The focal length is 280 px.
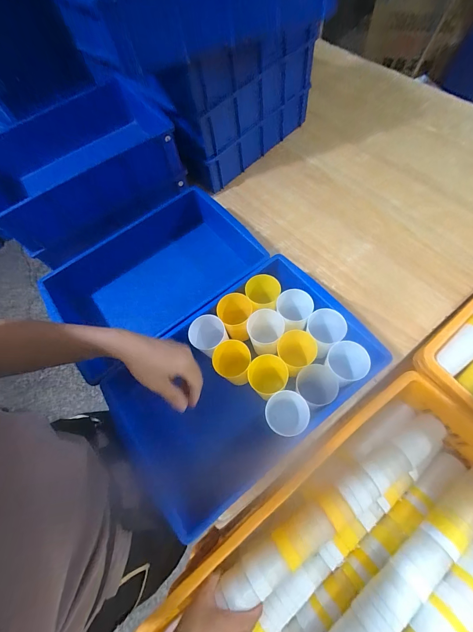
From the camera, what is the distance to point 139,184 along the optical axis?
2.076 ft

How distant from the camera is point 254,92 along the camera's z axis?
697 mm

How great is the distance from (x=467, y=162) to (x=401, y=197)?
284 mm

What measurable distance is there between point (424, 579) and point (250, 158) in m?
1.014

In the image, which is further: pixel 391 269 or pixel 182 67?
pixel 391 269

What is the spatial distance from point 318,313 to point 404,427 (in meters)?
0.326

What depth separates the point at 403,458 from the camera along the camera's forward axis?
1.709ft

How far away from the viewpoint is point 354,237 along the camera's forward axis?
0.684m

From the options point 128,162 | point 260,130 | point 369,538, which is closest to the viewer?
point 369,538

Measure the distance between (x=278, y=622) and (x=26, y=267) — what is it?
2266mm

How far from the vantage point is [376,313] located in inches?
23.48

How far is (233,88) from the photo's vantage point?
24.22 inches

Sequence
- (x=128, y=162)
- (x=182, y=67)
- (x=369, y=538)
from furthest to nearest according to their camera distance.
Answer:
(x=128, y=162) → (x=369, y=538) → (x=182, y=67)

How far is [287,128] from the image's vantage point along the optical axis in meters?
0.872

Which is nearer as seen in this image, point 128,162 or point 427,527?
point 427,527

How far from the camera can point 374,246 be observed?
0.671 meters

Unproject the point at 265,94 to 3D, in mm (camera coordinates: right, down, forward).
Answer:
(76, -589, 735)

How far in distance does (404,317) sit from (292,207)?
0.393 m

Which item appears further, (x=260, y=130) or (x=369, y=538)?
(x=260, y=130)

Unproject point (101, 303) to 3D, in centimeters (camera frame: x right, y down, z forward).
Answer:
(-31.6, -2.8, 64.5)

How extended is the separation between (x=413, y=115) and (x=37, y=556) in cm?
141.6

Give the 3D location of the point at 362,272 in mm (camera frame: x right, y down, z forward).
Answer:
(288, -100, 633)

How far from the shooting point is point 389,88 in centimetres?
107.2
